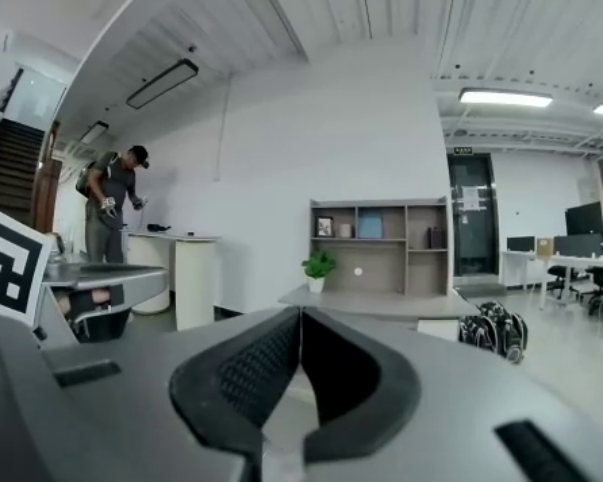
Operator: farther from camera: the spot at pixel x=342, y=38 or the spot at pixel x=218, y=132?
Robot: the spot at pixel x=218, y=132
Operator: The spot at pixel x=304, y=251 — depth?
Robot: ~1.53 m
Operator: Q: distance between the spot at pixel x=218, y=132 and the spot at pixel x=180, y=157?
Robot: ~0.64 m
